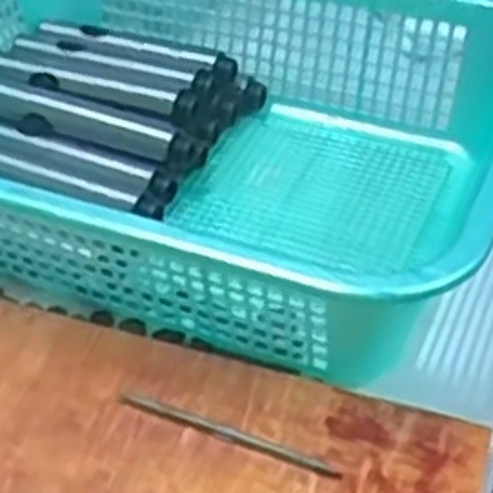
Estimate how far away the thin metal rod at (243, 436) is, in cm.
49.1
